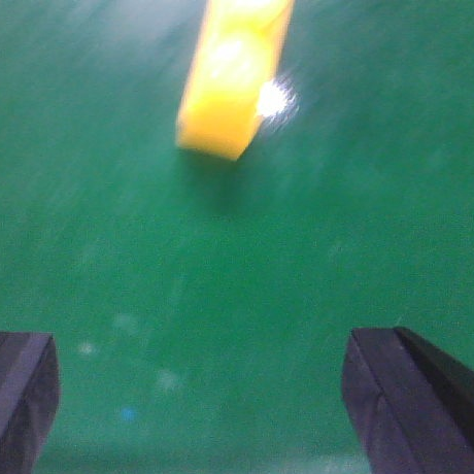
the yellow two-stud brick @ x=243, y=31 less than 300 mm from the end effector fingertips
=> yes
